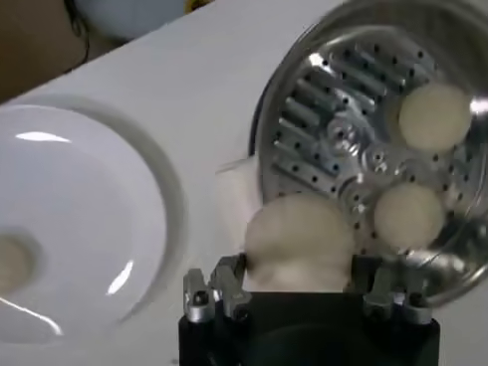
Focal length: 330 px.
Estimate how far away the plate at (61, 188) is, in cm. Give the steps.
Physical size ≈ 31.6 cm
Edges: (63, 110), (63, 337)
Apparent size = 337 - 110 = 227 px
Depth = focal length × physical size / apparent size = 330 × 31.6 / 227 = 45.9 cm
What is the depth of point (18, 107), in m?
0.409
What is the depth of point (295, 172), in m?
0.360
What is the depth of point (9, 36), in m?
1.107
